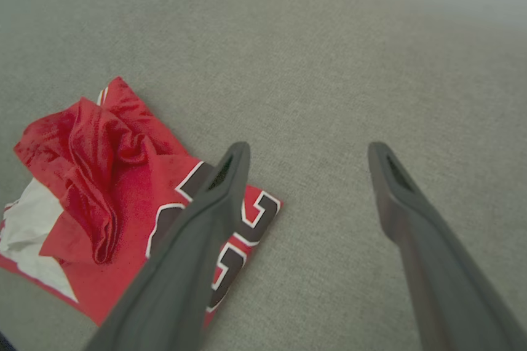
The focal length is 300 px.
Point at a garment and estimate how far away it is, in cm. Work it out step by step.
Position in the image: (118, 175)
Edges: (28, 276), (148, 109)
Size in the image = sqrt((148 - 28)**2 + (276 - 109)**2) = 206 px
True size ~ 17.5 cm
Distance from the camera = focal length * true size / size in the image = 300 * 17.5 / 206 = 25.5 cm
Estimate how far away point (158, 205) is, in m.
0.231
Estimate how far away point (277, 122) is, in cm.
29.0
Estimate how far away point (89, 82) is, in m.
0.333
